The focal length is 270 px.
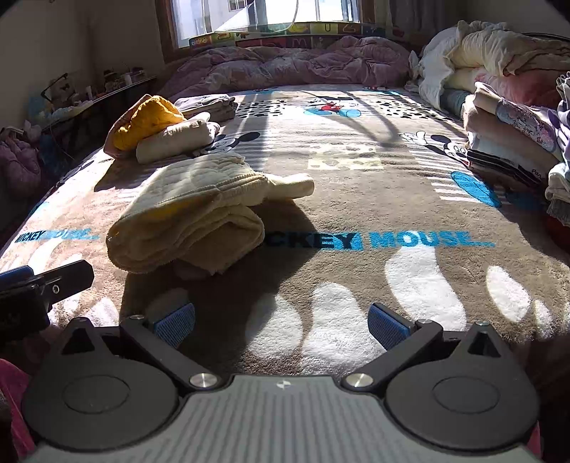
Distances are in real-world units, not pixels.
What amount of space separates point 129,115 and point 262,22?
1394mm

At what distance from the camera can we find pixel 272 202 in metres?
0.390

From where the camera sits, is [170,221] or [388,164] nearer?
[170,221]

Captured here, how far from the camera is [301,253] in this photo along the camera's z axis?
1.013 ft

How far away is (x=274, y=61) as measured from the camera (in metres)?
1.338

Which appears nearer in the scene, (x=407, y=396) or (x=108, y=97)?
(x=407, y=396)

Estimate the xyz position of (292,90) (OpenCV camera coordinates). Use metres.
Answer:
(0.053, -0.728, 1.146)

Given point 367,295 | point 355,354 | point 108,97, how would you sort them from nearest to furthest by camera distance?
point 355,354 < point 367,295 < point 108,97

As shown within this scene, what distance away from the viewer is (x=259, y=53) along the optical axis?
138.4 centimetres

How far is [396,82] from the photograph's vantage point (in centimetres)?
116.7

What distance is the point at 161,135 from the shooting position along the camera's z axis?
1.867ft

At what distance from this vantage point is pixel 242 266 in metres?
0.300

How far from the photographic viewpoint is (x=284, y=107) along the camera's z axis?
863 millimetres

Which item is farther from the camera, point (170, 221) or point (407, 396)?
point (170, 221)

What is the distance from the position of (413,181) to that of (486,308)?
26.5 centimetres

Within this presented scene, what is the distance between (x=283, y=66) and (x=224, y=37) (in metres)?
0.557

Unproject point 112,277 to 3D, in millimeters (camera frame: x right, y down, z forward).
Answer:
(-222, 49, 296)

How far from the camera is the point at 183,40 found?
141.9cm

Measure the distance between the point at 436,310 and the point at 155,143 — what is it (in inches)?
25.76

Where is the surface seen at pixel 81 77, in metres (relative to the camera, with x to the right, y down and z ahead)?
(-1.544, -1.258, 1.307)

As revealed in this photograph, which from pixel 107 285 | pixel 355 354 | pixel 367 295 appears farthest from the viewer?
pixel 107 285

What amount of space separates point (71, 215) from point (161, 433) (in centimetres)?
59.4

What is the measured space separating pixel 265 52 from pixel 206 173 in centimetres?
155.8
